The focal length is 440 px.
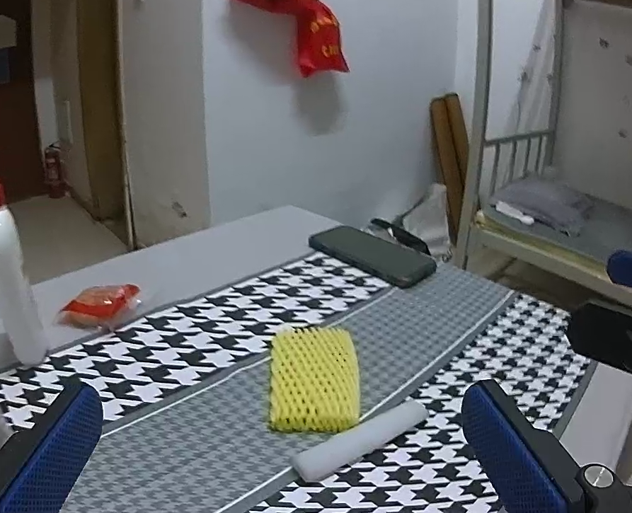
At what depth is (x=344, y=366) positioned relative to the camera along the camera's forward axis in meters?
0.342

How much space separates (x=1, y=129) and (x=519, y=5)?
382.0cm

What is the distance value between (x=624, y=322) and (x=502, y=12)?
245.7cm

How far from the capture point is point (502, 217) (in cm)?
147.3

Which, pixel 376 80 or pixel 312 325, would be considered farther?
pixel 376 80

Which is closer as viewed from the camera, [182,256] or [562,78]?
[182,256]

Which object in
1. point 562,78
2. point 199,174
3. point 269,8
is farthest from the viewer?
point 562,78

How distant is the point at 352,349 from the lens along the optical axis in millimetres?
372

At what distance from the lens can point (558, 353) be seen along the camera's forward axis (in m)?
0.383

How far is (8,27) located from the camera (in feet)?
8.275

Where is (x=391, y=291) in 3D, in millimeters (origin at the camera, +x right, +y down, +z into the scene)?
(86, 40, 486)

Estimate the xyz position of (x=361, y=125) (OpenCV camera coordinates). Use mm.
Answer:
(207, -582, 1881)

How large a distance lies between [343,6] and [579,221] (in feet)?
4.126

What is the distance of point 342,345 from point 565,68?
2.184 m

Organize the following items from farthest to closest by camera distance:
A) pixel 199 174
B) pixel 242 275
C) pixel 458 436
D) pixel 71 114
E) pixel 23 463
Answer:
1. pixel 71 114
2. pixel 199 174
3. pixel 242 275
4. pixel 458 436
5. pixel 23 463

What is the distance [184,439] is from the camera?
11.16 inches

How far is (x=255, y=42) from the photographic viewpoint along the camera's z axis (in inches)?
53.93

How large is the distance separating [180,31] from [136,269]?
1.178 meters

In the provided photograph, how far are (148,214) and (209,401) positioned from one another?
1.811m

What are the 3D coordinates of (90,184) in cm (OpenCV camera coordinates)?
(-148.5, -48.4, 259.2)

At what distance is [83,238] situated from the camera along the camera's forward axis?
2460 millimetres

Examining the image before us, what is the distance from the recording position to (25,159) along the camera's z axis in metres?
3.046

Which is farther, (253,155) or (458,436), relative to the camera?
(253,155)
